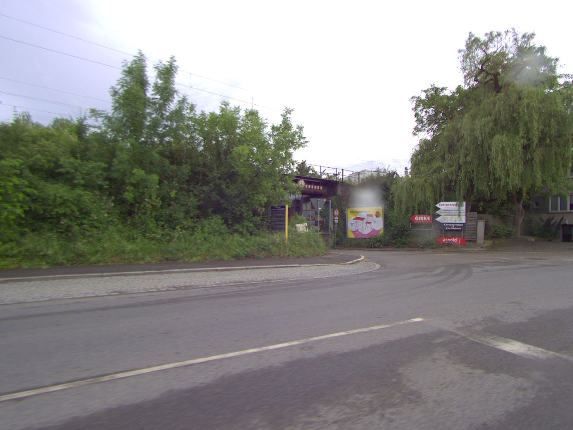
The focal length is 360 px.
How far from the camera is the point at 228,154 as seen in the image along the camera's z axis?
15.6 m

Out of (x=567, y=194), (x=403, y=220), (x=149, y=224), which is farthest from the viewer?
(x=567, y=194)

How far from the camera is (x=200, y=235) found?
13273 millimetres

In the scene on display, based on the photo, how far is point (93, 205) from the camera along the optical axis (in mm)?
11726

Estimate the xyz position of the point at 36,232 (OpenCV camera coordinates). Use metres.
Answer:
(-7.68, 0.52, 10.97)

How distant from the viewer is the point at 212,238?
13407mm

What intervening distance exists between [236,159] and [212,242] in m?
3.32

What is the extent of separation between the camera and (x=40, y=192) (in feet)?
34.5

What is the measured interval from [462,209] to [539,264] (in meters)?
12.8

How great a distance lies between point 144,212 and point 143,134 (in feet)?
8.92

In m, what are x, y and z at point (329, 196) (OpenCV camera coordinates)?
(3.79, -1.54, 31.21)

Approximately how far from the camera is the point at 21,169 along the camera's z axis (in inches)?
421

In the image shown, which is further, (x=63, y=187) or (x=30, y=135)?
(x=30, y=135)

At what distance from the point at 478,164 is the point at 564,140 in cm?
557

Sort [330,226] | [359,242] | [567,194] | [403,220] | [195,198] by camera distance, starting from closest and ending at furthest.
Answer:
[195,198], [403,220], [359,242], [330,226], [567,194]

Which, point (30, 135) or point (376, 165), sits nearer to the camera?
point (30, 135)

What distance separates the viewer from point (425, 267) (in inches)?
422

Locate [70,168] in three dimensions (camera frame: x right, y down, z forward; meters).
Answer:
(-6.98, -1.45, 11.58)

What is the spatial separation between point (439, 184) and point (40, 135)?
2336cm

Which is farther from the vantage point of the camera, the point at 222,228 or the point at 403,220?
the point at 403,220

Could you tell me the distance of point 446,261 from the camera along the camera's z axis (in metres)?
12.6

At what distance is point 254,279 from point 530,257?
11.8 meters

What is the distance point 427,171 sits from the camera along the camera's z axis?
25702mm
